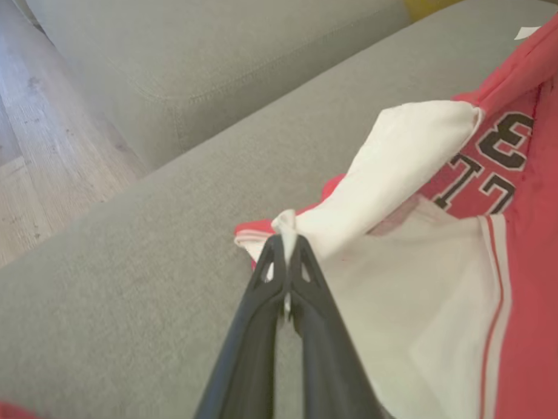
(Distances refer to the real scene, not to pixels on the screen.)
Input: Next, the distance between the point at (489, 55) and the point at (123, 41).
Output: 533 millimeters.
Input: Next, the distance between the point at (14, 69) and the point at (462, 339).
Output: 1649 millimeters.
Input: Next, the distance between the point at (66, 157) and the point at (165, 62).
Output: 607 millimeters.
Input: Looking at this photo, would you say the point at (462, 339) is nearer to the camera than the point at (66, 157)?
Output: Yes.
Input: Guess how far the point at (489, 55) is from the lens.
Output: 353 millimeters.
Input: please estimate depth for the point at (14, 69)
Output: 1162 millimeters.
